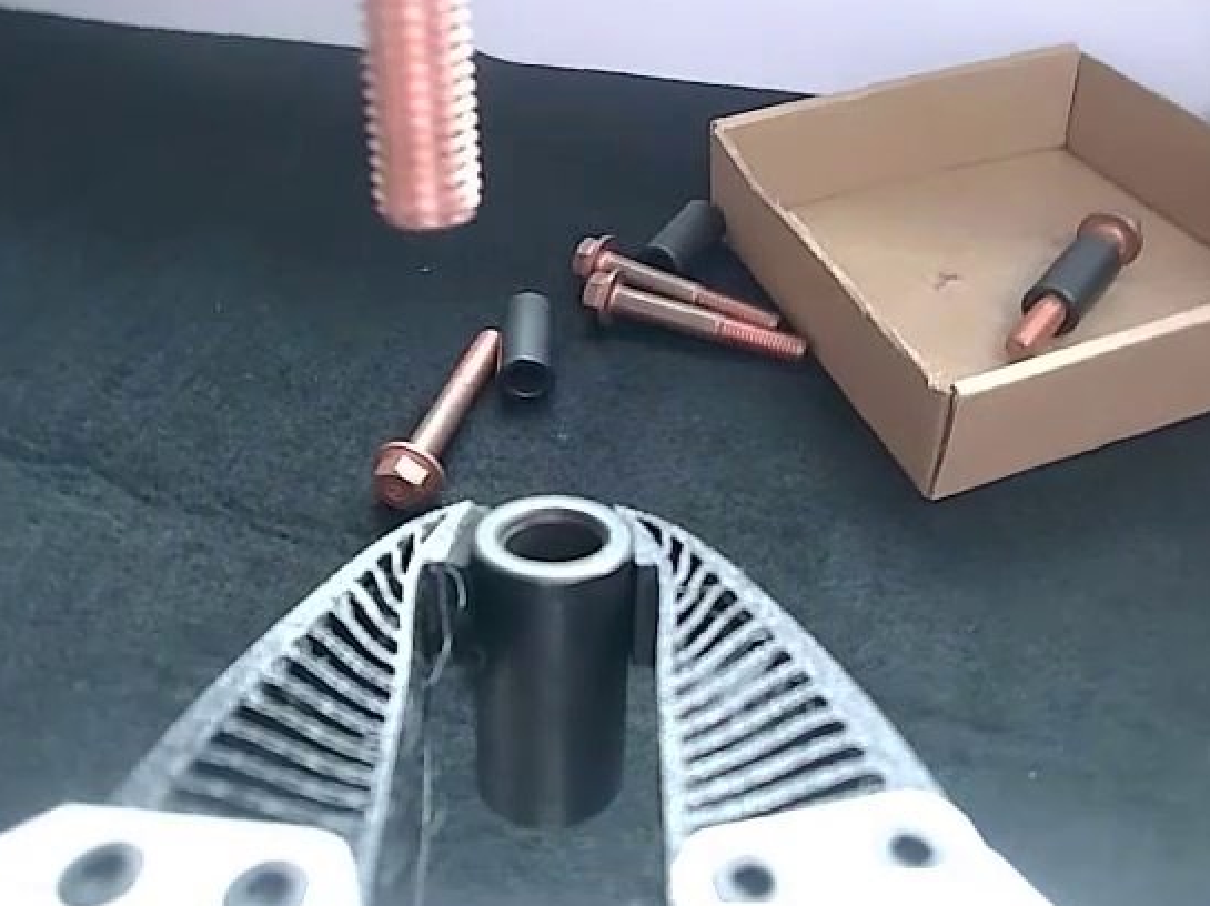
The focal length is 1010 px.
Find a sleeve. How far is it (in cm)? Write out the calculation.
Location: (551, 685)
Endpoints: (550, 496), (550, 827)
Size in the image = 827 − 496 = 331 px
Actual size ≈ 4.2 cm
Depth = focal length × actual size ÷ size in the image = 1010 × 4.2 ÷ 331 = 12.8 cm
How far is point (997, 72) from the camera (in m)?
0.379
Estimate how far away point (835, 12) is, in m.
0.439
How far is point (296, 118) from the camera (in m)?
0.470
